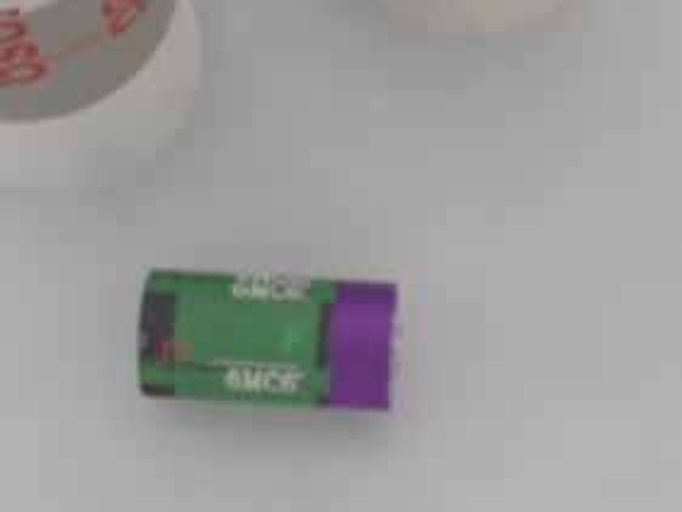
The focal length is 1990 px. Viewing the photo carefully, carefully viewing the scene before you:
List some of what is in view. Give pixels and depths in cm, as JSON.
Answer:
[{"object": "battery", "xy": [268, 340], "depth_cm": 38.9}]

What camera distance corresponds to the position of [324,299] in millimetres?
391

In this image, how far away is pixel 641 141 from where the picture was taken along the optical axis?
42.5 centimetres

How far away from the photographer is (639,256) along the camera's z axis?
0.417 metres

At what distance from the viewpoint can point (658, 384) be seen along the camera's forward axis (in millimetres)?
408

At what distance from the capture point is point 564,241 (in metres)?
0.419

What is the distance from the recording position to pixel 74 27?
0.360 meters

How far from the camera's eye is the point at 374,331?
0.388 m
